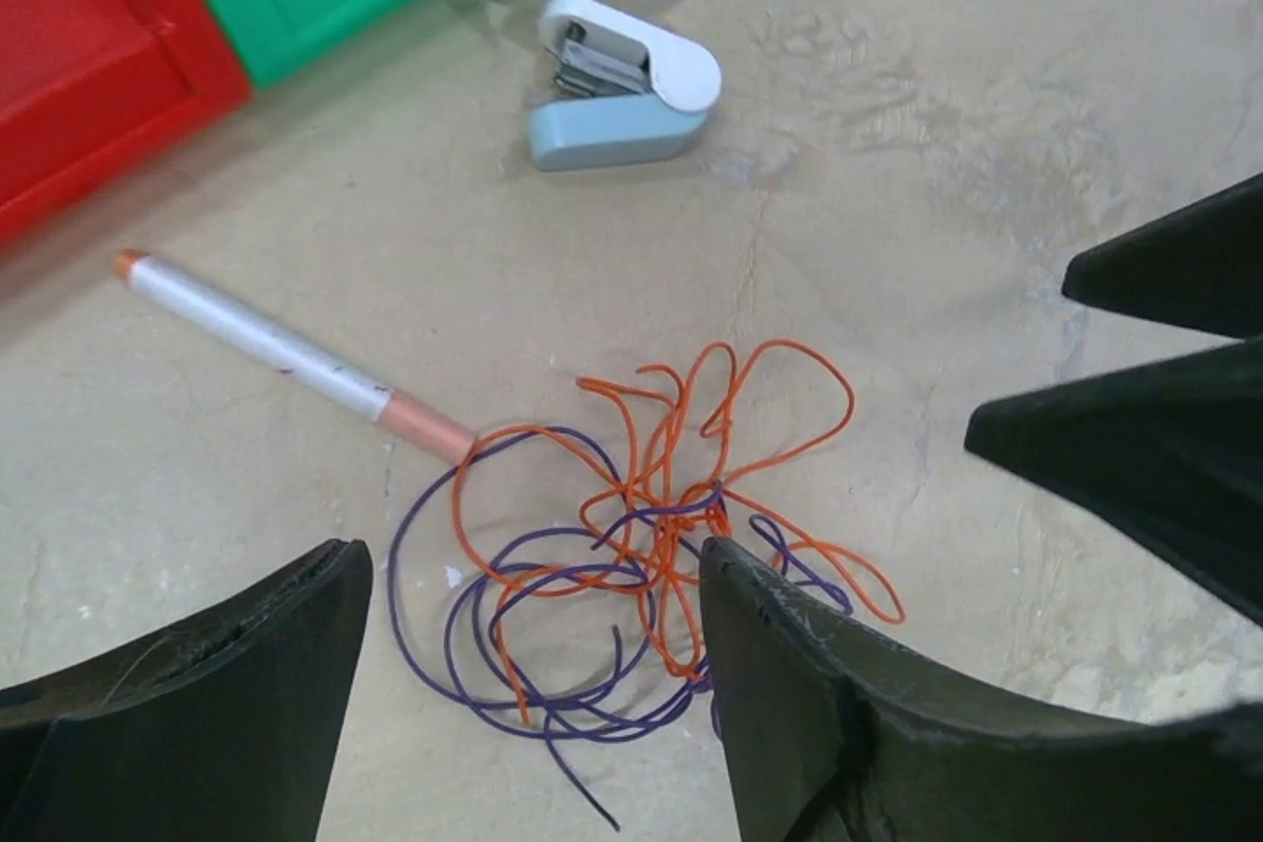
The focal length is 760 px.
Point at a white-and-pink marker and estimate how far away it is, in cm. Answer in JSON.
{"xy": [153, 276], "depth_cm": 23.1}
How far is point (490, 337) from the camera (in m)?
0.262
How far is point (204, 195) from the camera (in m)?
0.245
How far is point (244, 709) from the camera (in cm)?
9.1
